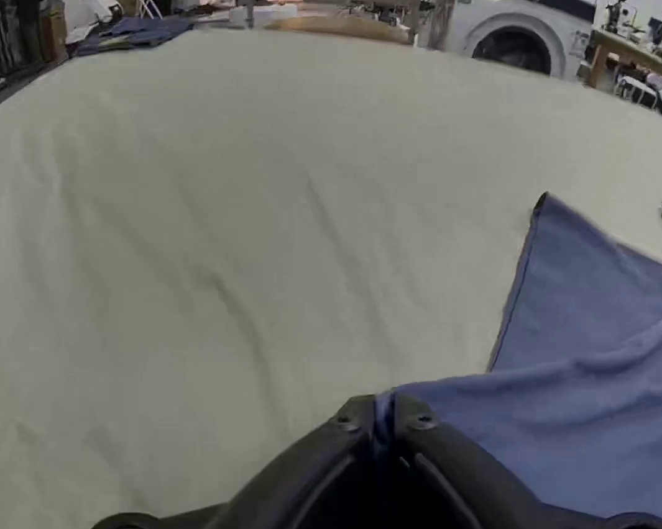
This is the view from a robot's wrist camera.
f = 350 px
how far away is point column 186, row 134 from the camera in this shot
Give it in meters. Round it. Close to 0.37 meters.
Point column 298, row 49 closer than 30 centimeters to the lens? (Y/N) N
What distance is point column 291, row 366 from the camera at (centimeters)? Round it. It's roughly 20 centimeters from the lens.
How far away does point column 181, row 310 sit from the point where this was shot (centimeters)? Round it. 22 centimeters or so.
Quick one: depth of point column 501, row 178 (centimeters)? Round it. Approximately 35 centimeters.
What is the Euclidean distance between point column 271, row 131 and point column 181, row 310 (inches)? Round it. roughly 10 inches
